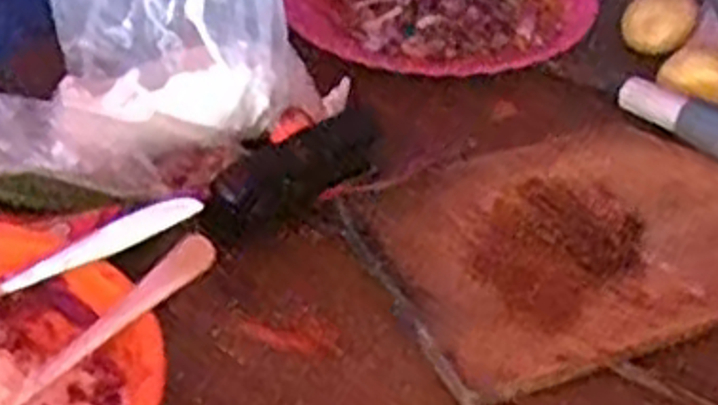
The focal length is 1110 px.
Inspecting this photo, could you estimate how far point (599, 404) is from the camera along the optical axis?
0.511 metres

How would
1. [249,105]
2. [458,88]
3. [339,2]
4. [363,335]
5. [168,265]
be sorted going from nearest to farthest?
[168,265], [363,335], [249,105], [458,88], [339,2]

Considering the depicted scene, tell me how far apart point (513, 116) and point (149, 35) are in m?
0.224

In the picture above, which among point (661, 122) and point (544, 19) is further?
point (544, 19)

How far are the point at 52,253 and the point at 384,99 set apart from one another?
9.19 inches

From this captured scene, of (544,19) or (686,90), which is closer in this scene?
(686,90)

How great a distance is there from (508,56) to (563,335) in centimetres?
25.5

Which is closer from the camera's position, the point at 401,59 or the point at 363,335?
the point at 363,335

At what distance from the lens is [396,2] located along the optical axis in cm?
78.7

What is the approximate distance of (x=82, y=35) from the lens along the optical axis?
643mm

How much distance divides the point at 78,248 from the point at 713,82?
38.1 centimetres

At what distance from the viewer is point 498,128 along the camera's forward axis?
0.665 m

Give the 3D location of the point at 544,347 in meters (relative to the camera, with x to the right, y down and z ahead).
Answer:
(0.088, 0.068, 0.526)

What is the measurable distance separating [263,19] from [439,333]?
0.194 m

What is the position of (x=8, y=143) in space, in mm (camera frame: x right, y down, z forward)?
(-175, -30, 562)

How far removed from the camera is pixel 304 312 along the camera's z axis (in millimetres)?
556

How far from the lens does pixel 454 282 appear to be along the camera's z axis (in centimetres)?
56.2

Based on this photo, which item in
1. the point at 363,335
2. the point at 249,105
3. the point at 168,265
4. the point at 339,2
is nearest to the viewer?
the point at 168,265

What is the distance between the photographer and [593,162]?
641 mm

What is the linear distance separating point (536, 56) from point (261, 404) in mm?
326

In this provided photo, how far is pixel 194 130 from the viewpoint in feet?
2.005

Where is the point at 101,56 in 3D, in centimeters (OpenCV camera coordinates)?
(-14.8, -8.4, 64.1)

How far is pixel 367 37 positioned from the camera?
0.767m
